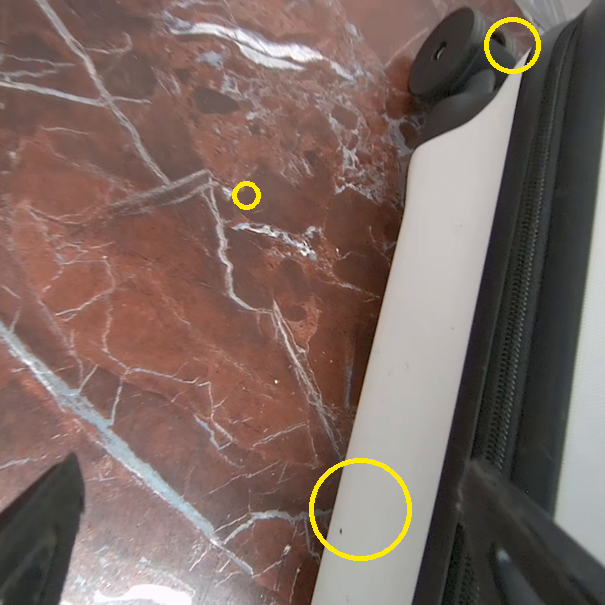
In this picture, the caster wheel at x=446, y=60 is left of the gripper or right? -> Right.
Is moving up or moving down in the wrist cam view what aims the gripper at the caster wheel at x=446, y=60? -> Up.
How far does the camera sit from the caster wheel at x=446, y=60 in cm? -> 26.9cm.
